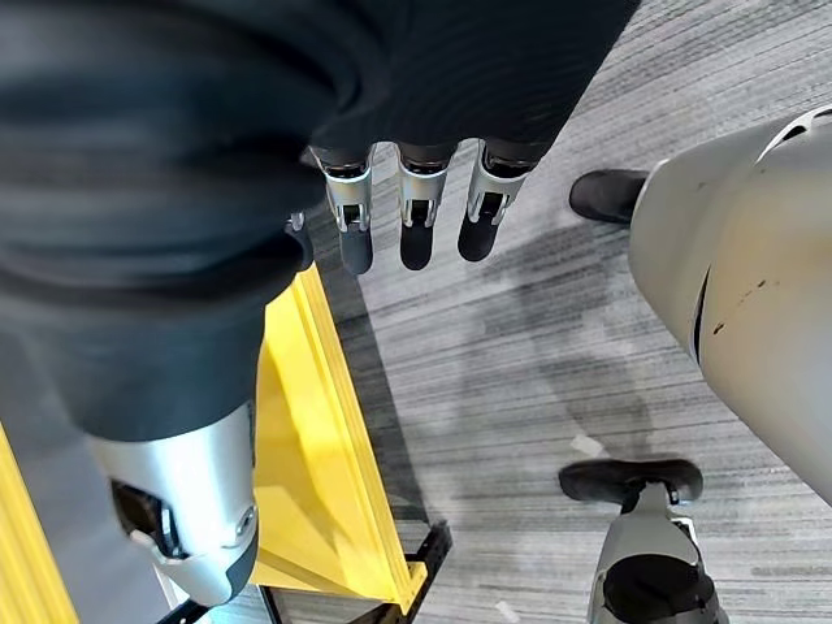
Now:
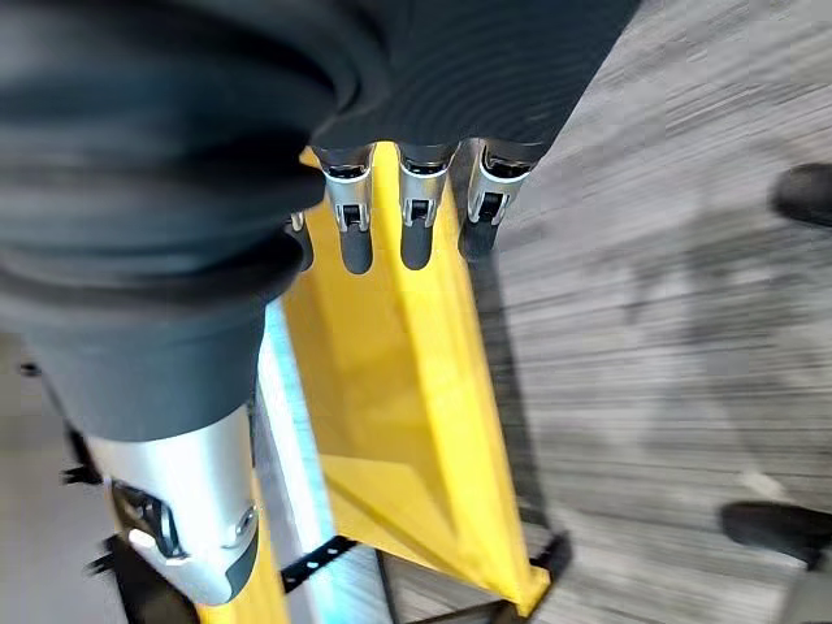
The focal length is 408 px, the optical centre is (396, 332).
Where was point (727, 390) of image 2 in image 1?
[553, 368]
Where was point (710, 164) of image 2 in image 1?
hidden
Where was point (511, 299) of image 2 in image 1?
[375, 304]
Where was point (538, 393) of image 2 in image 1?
[406, 392]
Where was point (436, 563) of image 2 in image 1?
[319, 584]
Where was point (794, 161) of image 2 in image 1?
[583, 171]
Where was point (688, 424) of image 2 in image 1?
[527, 402]
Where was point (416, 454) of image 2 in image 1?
[287, 474]
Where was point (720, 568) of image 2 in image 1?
[567, 526]
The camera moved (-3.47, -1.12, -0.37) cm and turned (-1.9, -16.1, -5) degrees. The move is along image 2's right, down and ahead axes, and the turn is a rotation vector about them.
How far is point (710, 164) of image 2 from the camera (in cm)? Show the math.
In image 1: hidden, so can't triangulate
Depth by eye ≈ 48.0 cm
